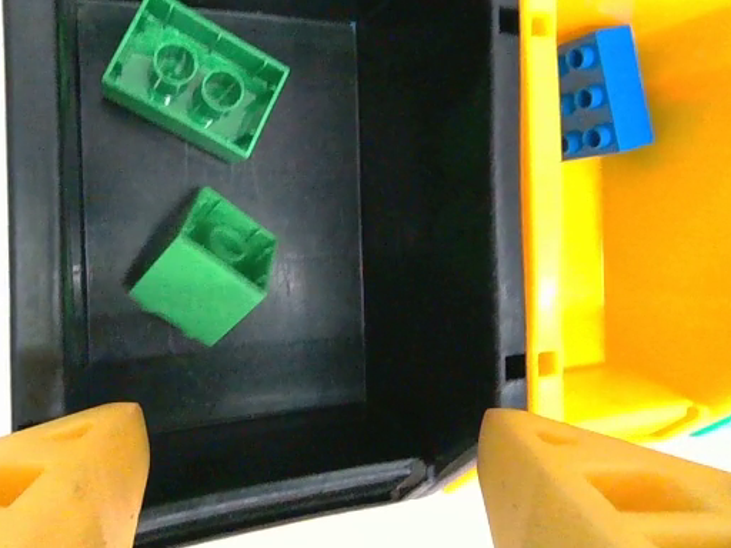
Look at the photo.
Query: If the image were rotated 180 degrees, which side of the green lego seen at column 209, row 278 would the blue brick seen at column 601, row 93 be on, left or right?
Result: Left.
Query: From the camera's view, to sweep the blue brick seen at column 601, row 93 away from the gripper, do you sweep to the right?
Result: Yes.
